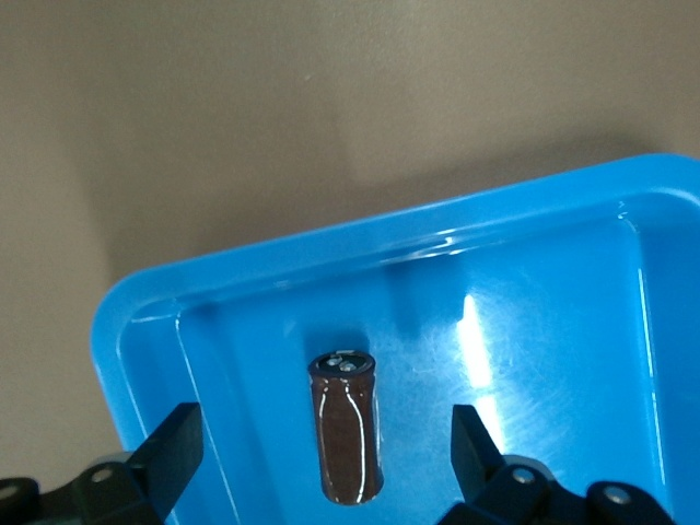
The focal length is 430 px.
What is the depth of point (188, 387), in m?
0.205
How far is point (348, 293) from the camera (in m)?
0.195
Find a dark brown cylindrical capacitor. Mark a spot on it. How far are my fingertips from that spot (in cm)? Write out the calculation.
Where the fingertips would meet: at (326, 427), depth ≈ 16.4 cm
Dark brown cylindrical capacitor: at (341, 374), depth ≈ 17.9 cm
Forward = object depth - fingertip depth = 17.9 - 16.4 = 1.5 cm
Right of the fingertips ≈ 0.5 cm
Down from the fingertips ≈ -1.7 cm
Total distance = √(forward² + right² + down²) = √(1.5² + 0.5² + (-1.7)²) = 2.3 cm
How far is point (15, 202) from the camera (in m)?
0.200
